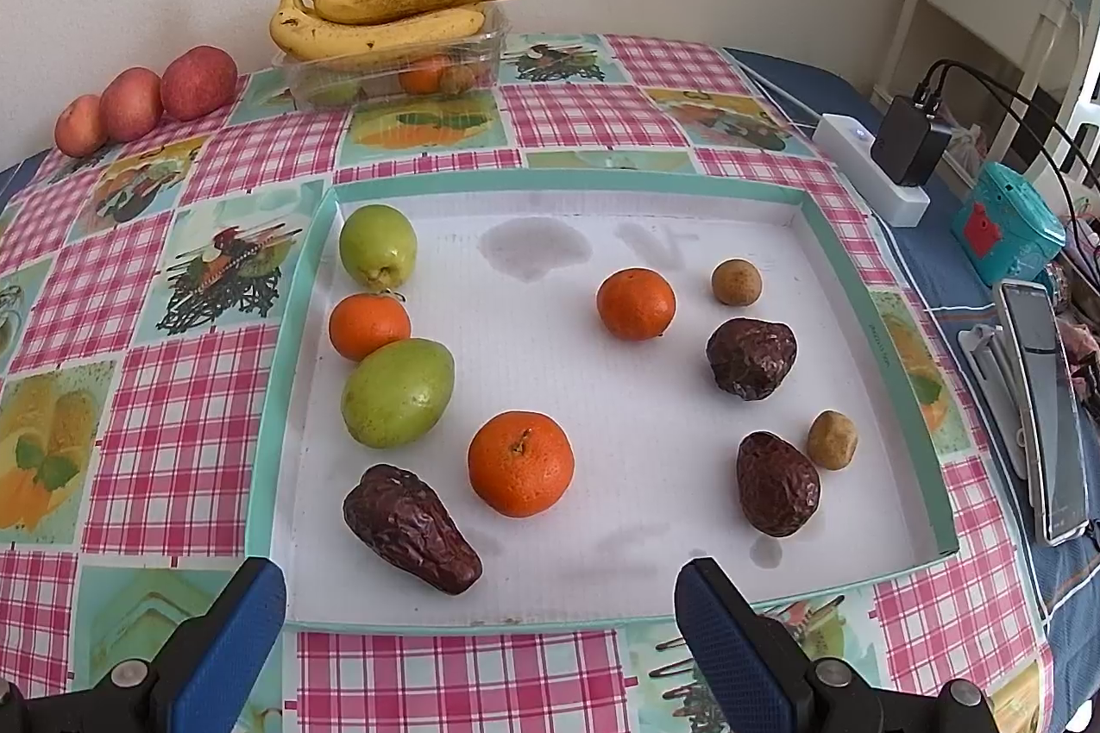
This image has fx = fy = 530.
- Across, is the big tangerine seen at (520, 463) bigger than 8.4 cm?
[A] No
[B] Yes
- [A] No
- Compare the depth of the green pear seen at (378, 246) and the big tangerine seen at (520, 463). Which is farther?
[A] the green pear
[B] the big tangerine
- [A] the green pear
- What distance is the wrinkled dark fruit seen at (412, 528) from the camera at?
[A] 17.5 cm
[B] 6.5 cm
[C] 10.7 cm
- [A] 17.5 cm
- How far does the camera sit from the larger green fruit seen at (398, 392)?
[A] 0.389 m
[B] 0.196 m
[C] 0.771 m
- [B] 0.196 m
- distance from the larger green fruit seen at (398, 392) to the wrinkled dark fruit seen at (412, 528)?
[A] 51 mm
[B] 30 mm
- [A] 51 mm
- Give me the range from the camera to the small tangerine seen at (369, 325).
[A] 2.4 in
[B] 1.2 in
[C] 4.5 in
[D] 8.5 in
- [D] 8.5 in
